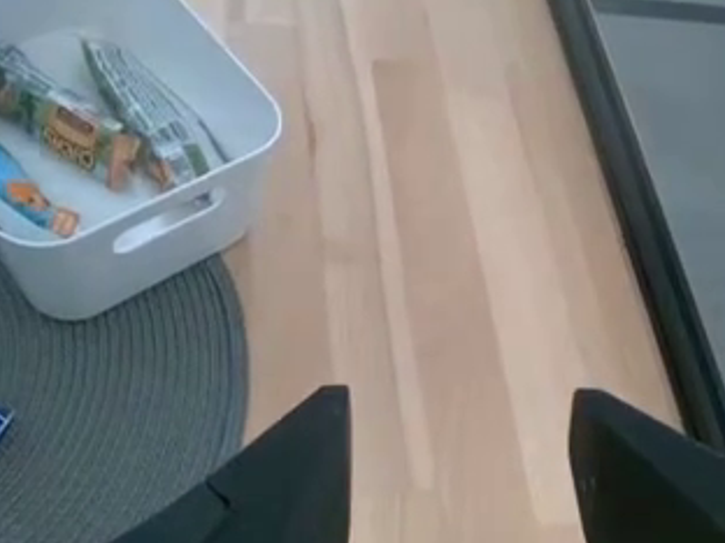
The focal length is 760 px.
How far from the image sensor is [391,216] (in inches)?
17.62

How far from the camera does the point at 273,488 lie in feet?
0.24

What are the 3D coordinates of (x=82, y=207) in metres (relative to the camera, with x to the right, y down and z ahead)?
(-0.145, -0.033, 0.397)

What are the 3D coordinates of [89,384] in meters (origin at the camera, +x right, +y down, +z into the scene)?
(-0.131, 0.054, 0.362)

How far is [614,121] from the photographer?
0.50 meters

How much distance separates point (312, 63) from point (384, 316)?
0.19 metres

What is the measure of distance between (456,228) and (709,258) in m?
1.38

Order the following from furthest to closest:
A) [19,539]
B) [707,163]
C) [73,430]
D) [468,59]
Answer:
[707,163] → [468,59] → [73,430] → [19,539]

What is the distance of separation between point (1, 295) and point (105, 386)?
7.1 cm

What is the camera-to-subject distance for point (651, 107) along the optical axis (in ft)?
6.11

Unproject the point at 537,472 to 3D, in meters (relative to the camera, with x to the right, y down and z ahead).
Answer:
(0.091, 0.104, 0.381)

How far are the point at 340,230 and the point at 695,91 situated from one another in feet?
5.86

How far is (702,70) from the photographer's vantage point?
197.7 cm

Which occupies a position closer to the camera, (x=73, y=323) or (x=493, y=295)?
(x=73, y=323)

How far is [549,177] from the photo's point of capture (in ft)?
1.60

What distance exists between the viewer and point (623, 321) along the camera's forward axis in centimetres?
43.9

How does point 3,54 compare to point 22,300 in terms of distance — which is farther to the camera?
point 3,54

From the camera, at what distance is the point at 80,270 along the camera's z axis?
12.84 inches

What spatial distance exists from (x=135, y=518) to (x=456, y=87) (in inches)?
13.37

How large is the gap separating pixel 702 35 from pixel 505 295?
6.402 ft

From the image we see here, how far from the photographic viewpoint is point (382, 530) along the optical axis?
0.35m

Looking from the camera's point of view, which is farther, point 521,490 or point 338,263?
point 338,263

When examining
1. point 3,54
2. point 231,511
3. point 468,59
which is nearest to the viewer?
point 231,511
